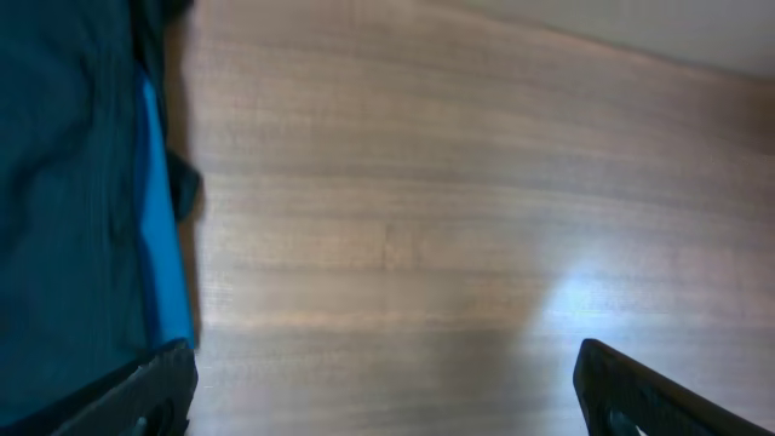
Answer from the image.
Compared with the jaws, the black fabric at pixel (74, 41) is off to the left.
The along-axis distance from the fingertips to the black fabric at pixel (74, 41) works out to 236 mm.
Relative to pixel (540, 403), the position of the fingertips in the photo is higher.
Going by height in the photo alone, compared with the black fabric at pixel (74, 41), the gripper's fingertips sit lower.
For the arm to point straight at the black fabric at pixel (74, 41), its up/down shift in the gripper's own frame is 64 mm up.
